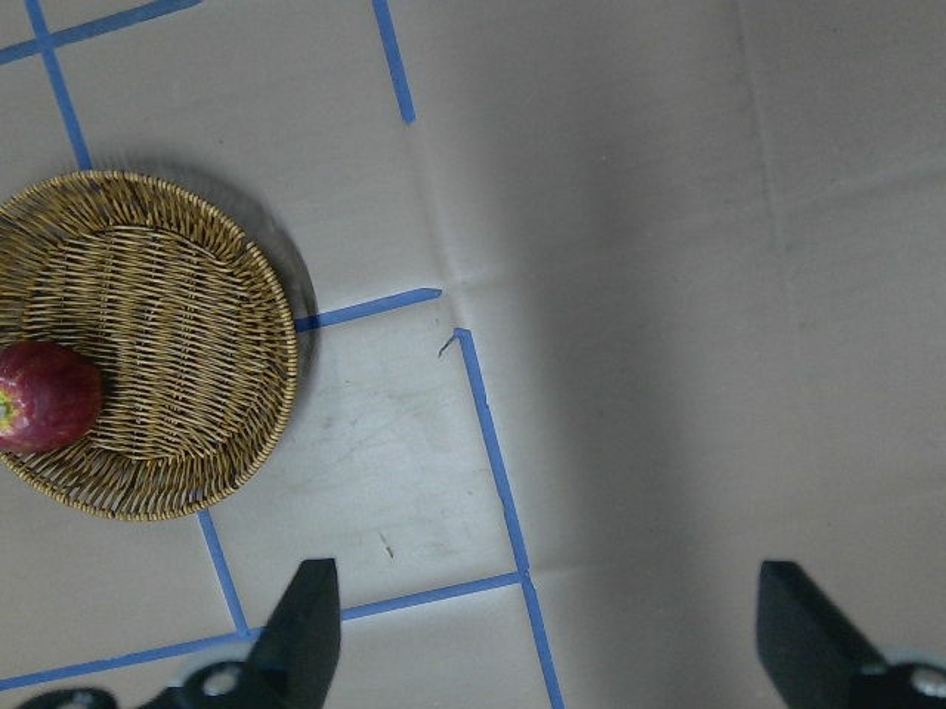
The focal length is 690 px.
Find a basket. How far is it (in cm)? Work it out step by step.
Location: (164, 341)
Opposite edges: (149, 176), (149, 520)
Size in pixels = 520 - 176 = 344 px
Actual size ≈ 24.5 cm
Distance from the camera = focal length * actual size / size in pixels = 690 * 24.5 / 344 = 49.1 cm
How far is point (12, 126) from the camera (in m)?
0.478
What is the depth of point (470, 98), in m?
0.472
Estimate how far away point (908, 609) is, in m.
0.558
